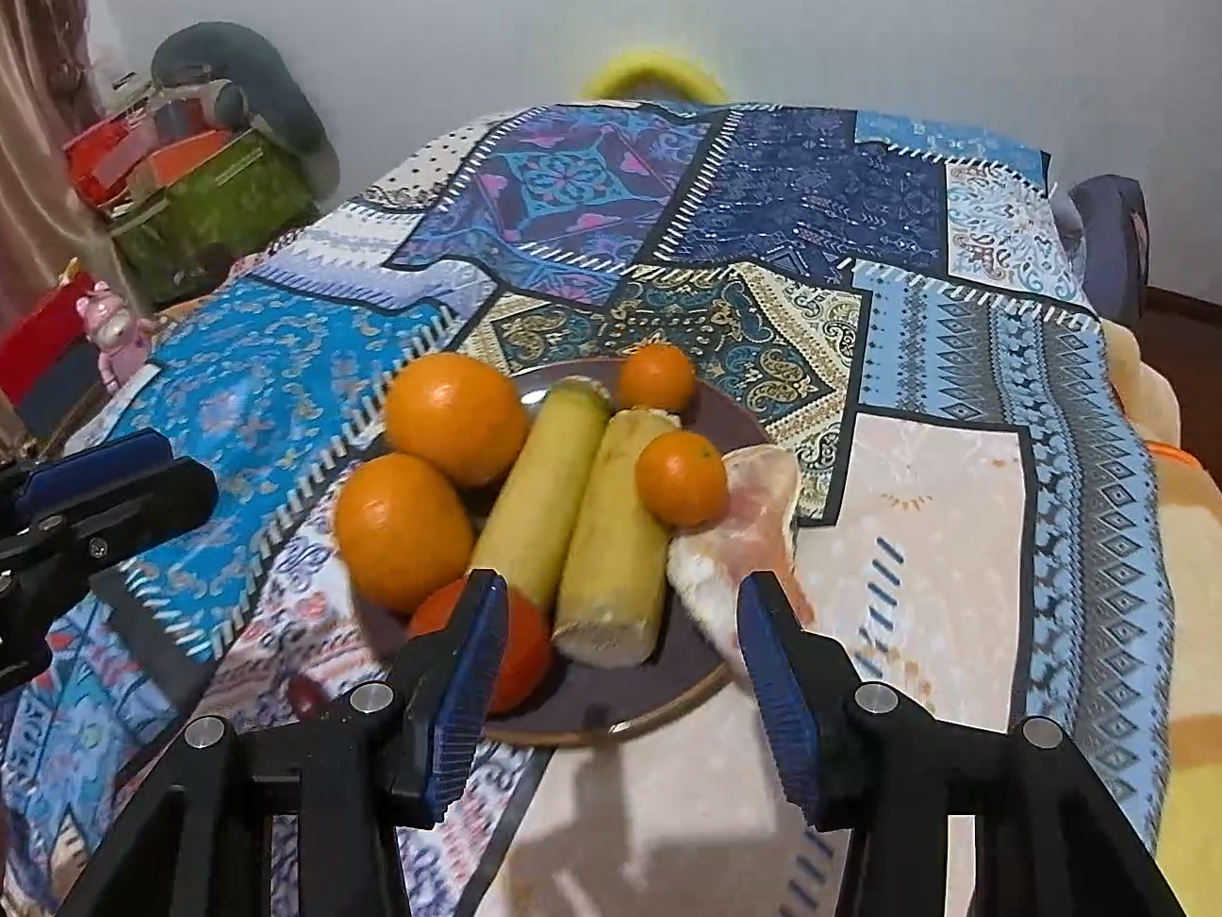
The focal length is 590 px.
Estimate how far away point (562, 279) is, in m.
0.39
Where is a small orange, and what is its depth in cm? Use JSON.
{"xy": [680, 470], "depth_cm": 20.2}
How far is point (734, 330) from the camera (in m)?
0.33
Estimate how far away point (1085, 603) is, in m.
0.19
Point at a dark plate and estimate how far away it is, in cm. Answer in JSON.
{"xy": [580, 704], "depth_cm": 19.2}
